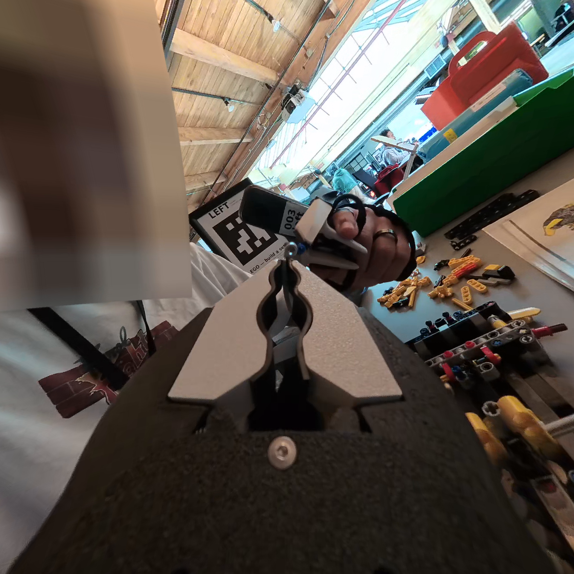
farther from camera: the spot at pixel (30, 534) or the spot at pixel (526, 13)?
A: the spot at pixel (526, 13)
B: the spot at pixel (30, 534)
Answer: A: the spot at pixel (526, 13)
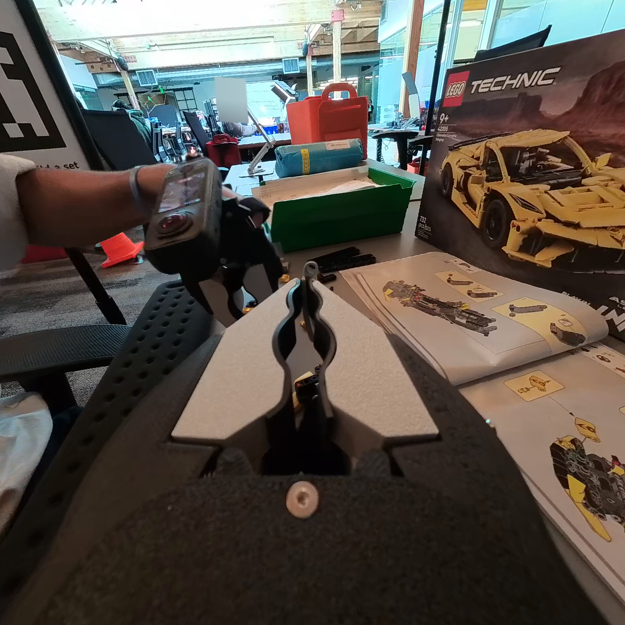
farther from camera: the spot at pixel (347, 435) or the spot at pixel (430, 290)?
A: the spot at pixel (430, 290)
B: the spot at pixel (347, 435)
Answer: A: the spot at pixel (430, 290)
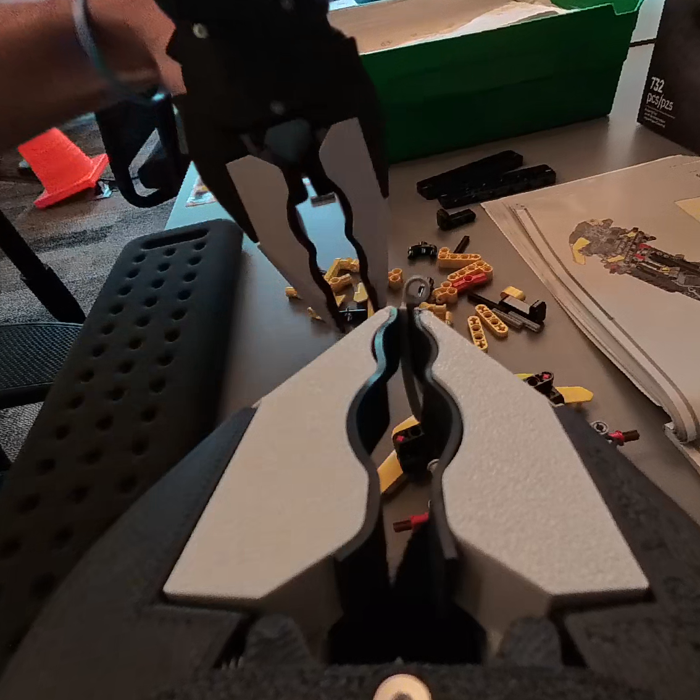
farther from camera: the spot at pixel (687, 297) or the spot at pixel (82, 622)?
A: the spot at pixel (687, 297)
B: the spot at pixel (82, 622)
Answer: A: the spot at pixel (687, 297)
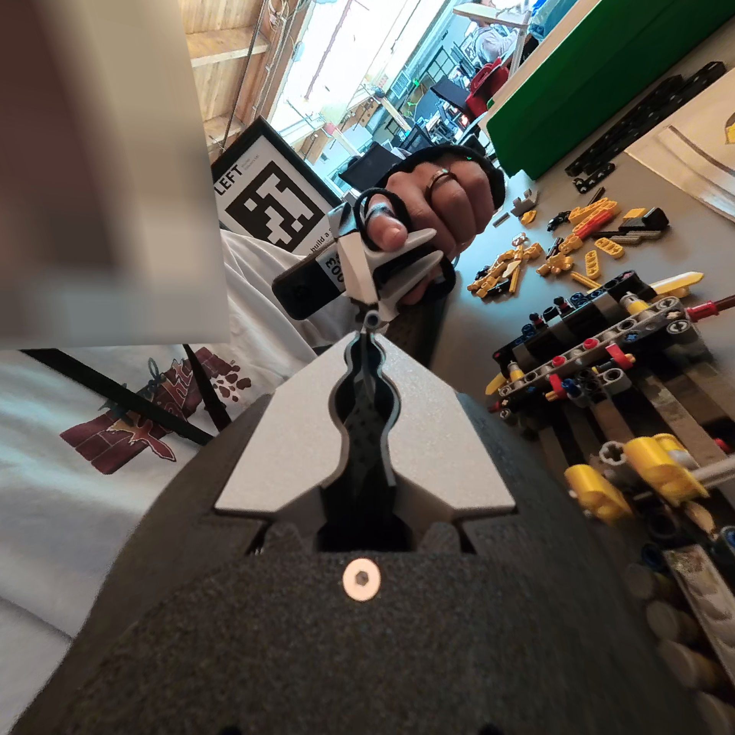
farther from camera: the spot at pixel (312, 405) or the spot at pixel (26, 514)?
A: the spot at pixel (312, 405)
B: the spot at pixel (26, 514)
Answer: B: the spot at pixel (26, 514)
